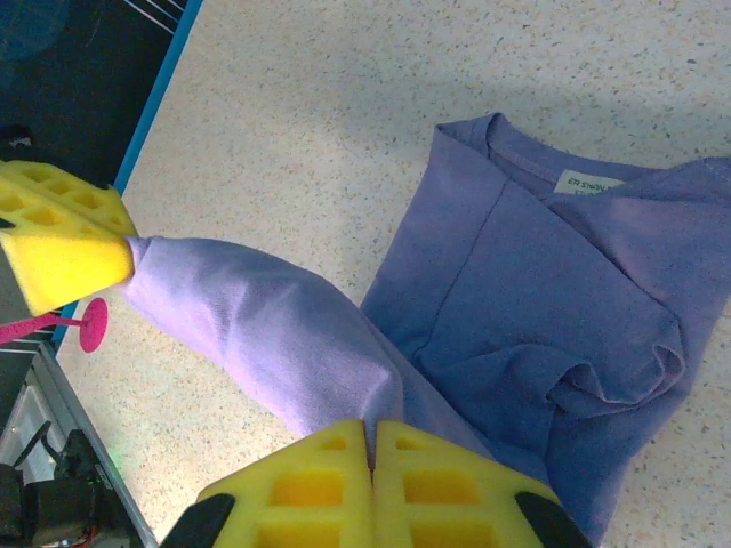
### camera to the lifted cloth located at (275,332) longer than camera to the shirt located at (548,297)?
nope

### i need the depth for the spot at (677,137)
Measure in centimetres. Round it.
24 cm

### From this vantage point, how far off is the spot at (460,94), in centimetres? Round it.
33 cm

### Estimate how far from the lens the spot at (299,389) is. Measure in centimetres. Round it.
11 cm

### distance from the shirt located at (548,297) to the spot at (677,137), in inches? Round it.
4 in

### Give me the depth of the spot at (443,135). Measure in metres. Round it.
0.32 m

